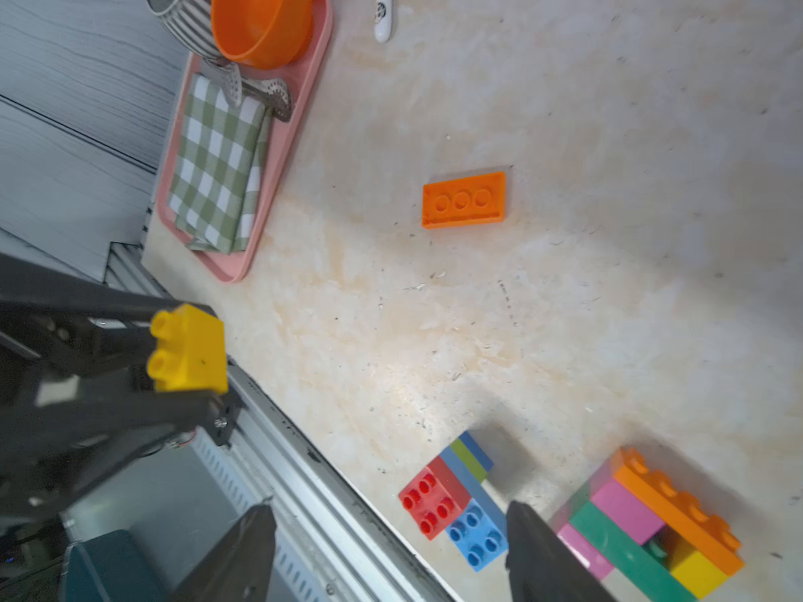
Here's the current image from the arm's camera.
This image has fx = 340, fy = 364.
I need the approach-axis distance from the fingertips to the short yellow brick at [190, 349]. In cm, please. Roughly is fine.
4cm

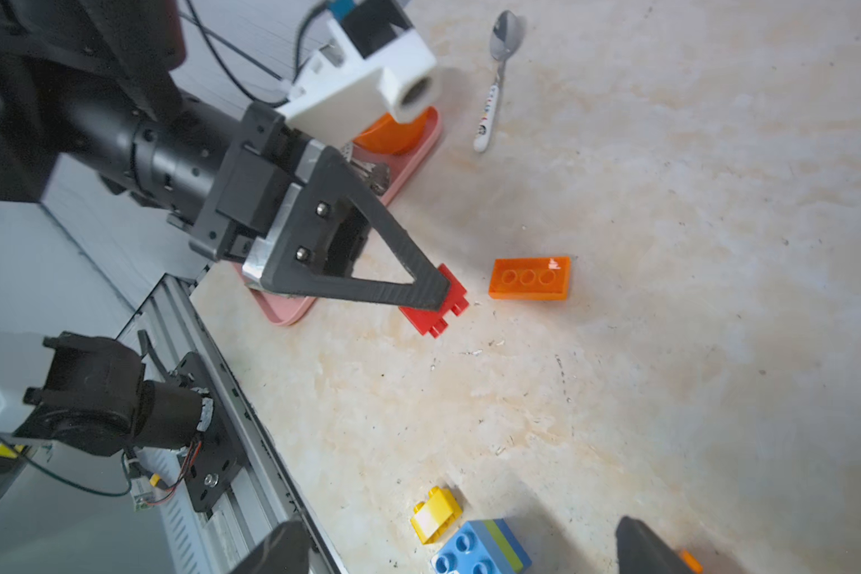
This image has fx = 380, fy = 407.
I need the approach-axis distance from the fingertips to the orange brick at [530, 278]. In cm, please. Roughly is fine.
22cm

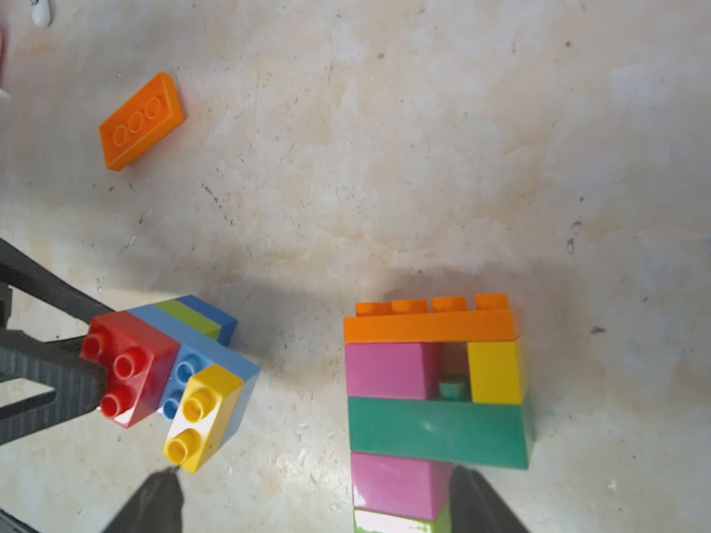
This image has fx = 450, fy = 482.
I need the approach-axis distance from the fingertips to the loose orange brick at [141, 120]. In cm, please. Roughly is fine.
22cm

